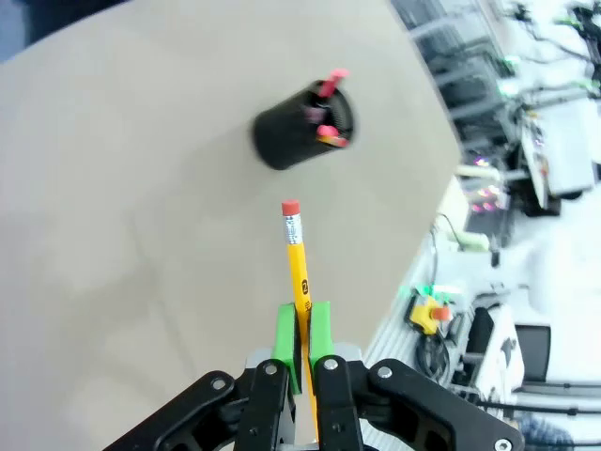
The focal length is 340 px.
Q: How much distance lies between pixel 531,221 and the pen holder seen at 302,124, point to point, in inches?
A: 153.8in.
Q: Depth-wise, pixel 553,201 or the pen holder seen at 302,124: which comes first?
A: The pen holder seen at 302,124.
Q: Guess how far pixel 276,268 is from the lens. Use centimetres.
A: 41.7cm.
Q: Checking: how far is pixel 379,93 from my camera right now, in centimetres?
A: 60.1cm.
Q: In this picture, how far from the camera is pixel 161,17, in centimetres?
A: 32.6cm.
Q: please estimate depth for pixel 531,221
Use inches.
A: 128.8in.
